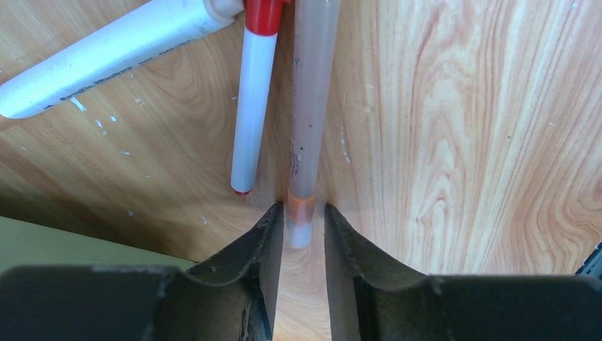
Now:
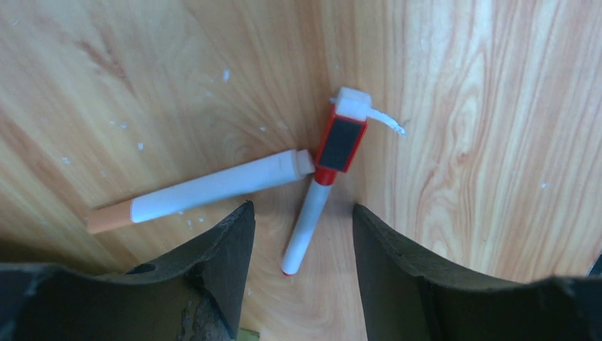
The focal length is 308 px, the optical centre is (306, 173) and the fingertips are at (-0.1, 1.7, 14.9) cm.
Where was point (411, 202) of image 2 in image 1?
[403, 74]
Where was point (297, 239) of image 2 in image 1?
[242, 138]
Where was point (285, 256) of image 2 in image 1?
[233, 167]
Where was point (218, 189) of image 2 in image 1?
[106, 53]
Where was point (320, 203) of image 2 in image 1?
[263, 70]
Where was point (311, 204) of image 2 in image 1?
[248, 73]
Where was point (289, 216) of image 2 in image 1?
[230, 105]
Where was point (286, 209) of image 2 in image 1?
[222, 94]
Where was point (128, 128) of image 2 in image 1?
out of view
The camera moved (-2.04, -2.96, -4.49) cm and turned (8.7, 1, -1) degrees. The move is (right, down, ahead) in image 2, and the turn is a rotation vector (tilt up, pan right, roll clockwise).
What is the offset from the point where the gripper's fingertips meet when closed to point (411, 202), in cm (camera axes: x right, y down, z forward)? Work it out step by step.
Match in image 1: (403, 74)
Lens distortion: small
Corrected for the turn = (403, 74) rotated by (-8.7, -1, 1) degrees = (395, 126)
Disparity in y = 126 - 202 = -76 px
Pixels from centre = 126 - 173 = -47 px
Depth = (focal length × move down - pixels from centre × move ahead) / disparity = (308 × (-2.96) - (-47) × (-4.49)) / (-76) = (-911.68 - 211.03) / (-76) = -1122.71 / (-76) = 14.8 cm
Right of the camera = (x - centre x) × depth / focal length = (411 - 306) × 14.8 / 308 = 5.0 cm
Down from the camera = (y - centre y) × depth / focal length = (202 - 173) × 14.8 / 308 = 1.4 cm
From the fingertips = (right, down, depth) - fingertips = (5.0, 1.4, 14.8) - (-0.1, 1.7, 14.9) = (5.1, -0.3, -0.1) cm
Would closing now pinch that exact spot? no
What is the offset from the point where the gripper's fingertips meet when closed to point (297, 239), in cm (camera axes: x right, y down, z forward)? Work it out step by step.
Match in image 1: (242, 138)
Lens distortion: small
Corrected for the turn = (242, 138) rotated by (-8.7, -1, 1) degrees = (237, 184)
Disparity in x = 237 - 297 = -60 px
Pixels from centre = 237 - 306 = -69 px
Depth = (focal length × move right - pixels from centre × move ahead) / disparity = (308 × (-2.04) - (-69) × (-4.49)) / (-60) = (-628.32 - 309.81) / (-60) = -938.13 / (-60) = 15.6 cm
Right of the camera = (x - centre x) × depth / focal length = (297 - 306) × 15.6 / 308 = -0.5 cm
Down from the camera = (y - centre y) × depth / focal length = (239 - 173) × 15.6 / 308 = 3.3 cm
From the fingertips = (right, down, depth) - fingertips = (-0.5, 3.3, 15.6) - (-0.1, 1.7, 14.9) = (-0.4, 1.6, 0.7) cm
Would closing now pinch that exact spot? maybe
